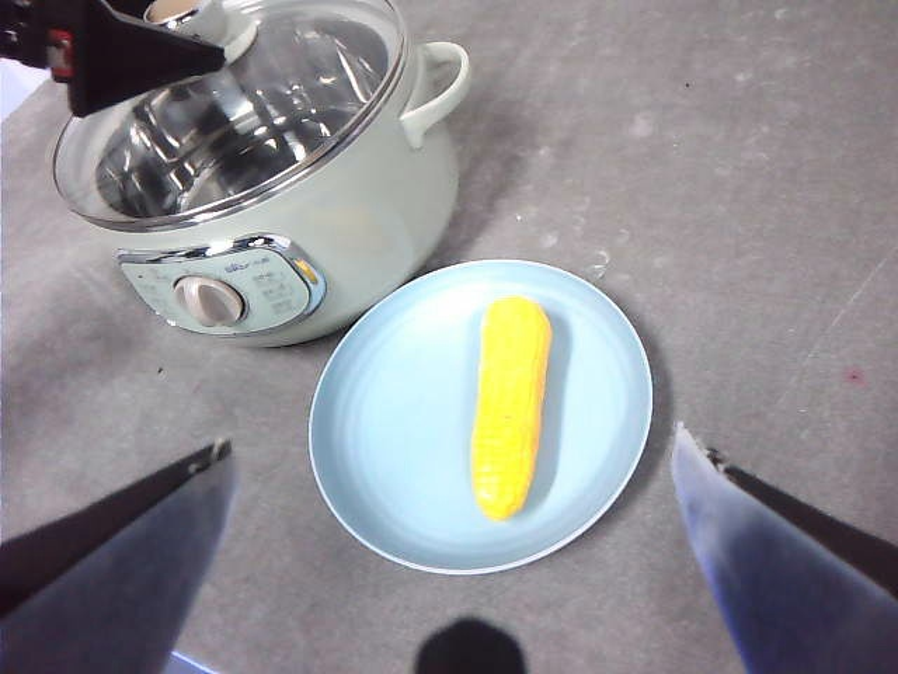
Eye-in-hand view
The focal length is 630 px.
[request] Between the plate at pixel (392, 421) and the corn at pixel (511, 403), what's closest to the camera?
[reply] corn
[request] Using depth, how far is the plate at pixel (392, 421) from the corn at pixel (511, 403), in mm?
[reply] 88
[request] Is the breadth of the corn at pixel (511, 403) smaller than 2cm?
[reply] No.
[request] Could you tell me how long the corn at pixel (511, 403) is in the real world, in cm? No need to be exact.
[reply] 13
